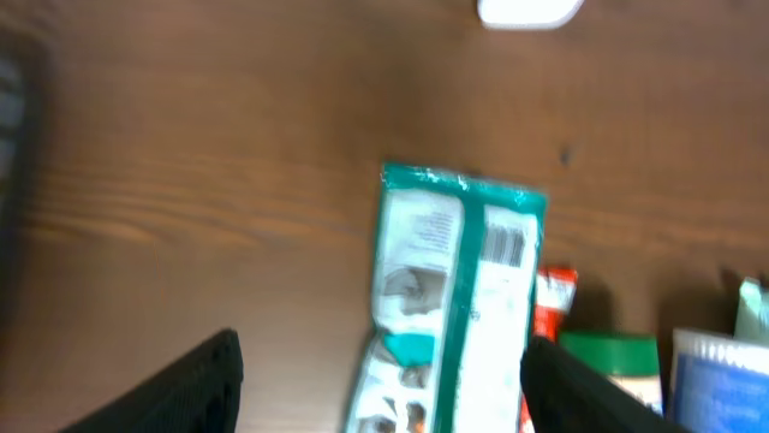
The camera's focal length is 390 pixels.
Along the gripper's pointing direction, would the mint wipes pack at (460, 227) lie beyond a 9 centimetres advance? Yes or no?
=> yes
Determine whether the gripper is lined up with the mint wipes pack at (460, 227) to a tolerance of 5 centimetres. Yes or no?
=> no
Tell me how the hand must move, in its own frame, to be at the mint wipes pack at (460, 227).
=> right 5.8 centimetres, down 7.1 centimetres, forward 20.2 centimetres
